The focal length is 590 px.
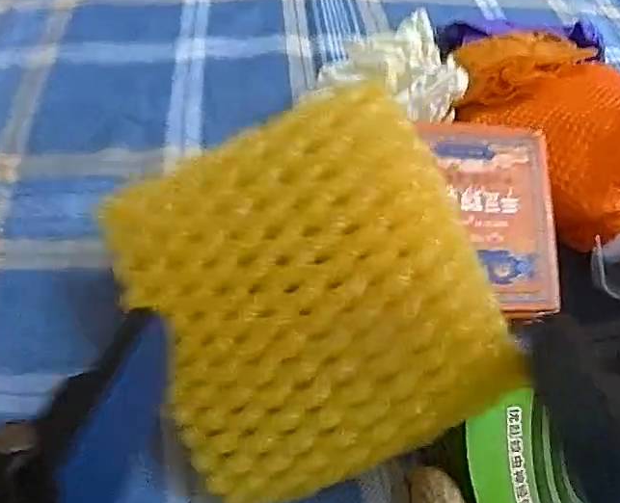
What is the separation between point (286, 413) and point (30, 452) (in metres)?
0.06

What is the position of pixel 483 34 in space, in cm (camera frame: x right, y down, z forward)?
(7.1, -8.8, 22.4)

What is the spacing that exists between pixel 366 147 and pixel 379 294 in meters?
0.03

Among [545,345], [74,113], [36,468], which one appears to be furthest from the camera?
[74,113]

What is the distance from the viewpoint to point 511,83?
0.597 ft

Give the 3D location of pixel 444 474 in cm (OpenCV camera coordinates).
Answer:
(3.2, 5.6, 13.6)

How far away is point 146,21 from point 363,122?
171mm

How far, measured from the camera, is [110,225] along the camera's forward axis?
133 millimetres

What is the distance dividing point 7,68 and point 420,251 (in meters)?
0.20

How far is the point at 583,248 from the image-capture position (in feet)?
0.56

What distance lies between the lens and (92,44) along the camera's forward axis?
0.23 m

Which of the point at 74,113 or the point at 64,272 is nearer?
the point at 64,272

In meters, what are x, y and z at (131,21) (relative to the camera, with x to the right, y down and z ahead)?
(-0.083, -0.101, 0.246)

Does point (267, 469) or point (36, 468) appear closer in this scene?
point (36, 468)

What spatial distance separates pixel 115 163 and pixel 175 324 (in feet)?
0.30

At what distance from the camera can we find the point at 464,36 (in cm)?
22.7

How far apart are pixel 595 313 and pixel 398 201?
0.10m

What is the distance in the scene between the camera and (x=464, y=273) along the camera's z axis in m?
0.11

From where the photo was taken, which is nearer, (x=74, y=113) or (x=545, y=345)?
(x=545, y=345)

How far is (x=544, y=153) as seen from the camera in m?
0.14

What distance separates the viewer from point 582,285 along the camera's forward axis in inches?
7.07

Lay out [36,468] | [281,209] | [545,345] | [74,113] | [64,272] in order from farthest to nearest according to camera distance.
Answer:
1. [74,113]
2. [64,272]
3. [281,209]
4. [545,345]
5. [36,468]

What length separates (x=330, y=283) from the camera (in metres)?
0.12
